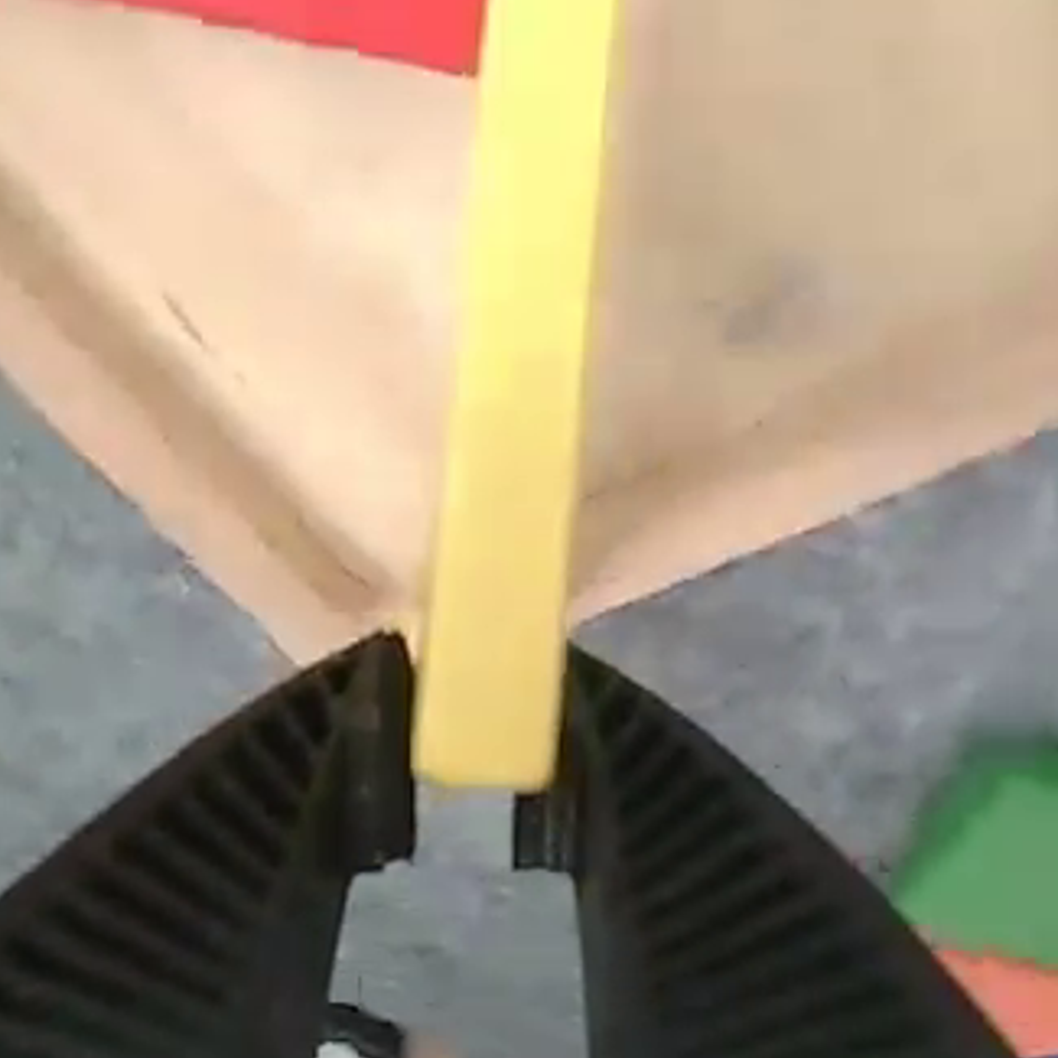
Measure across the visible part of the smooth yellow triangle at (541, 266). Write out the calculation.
Physical size ≈ 1.1 cm
Opposite edges: (465, 260), (594, 271)
Size in the image = √((594 − 465)² + (271 − 260)²) = 129 px
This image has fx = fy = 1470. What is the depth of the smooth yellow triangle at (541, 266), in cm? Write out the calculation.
Distance from the camera = focal length × physical size ÷ size in the image = 1470 × 1.1 ÷ 129 = 12.5 cm
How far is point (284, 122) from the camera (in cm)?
15.4
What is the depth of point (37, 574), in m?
0.197
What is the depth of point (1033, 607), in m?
0.191
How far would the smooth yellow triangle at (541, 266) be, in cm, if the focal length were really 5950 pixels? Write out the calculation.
Distance from the camera = focal length × physical size ÷ size in the image = 5950 × 1.1 ÷ 129 = 50.7 cm
